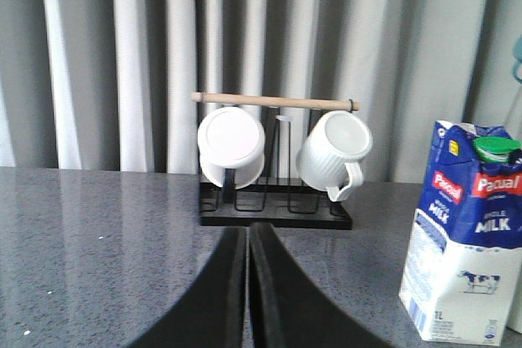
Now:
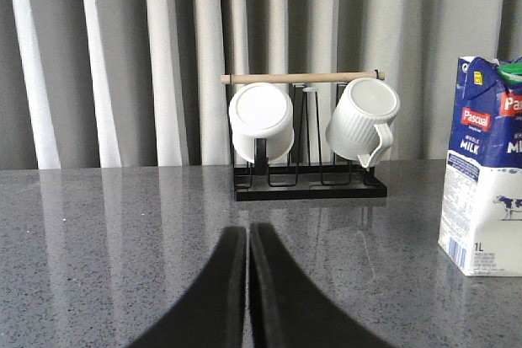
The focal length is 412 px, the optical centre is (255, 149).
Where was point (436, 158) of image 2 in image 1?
[403, 182]
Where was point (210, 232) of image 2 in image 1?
[170, 266]
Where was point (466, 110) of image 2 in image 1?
[438, 174]
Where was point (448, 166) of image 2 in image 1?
[415, 224]
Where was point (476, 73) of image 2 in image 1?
[452, 142]
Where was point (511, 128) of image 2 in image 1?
[482, 209]
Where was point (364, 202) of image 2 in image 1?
[329, 235]
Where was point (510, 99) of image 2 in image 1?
[484, 181]
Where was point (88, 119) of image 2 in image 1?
[46, 117]
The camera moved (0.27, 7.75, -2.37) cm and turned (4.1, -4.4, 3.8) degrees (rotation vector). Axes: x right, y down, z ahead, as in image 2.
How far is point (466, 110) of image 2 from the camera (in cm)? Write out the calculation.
In image 1: (438, 174)
Lens distortion: small
Without the rotation = (438, 174) rotated by (-4.1, 4.4, -3.8) degrees = (481, 191)
Shift in y = 191 - 110 = 81 px
Pixels from centre = 191 - 149 = 42 px
Depth = (focal length * move down - pixels from centre * move ahead) / shift = (412 * 7.75 - 42 * (-2.37)) / 81 = (3193 - (-99.54)) / 81 = 3292.54 / 81 = 40.6 cm
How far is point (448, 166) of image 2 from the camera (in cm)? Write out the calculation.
In image 1: (415, 224)
Lens distortion: small
Without the rotation = (415, 224) rotated by (-4.1, 4.4, -3.8) degrees = (461, 246)
Shift in y = 246 - 166 = 80 px
Pixels from centre = 246 - 149 = 97 px
Depth = (focal length * move down - pixels from centre * move ahead) / shift = (412 * 7.75 - 97 * (-2.37)) / 80 = (3193 - (-229.89)) / 80 = 3422.89 / 80 = 42.8 cm
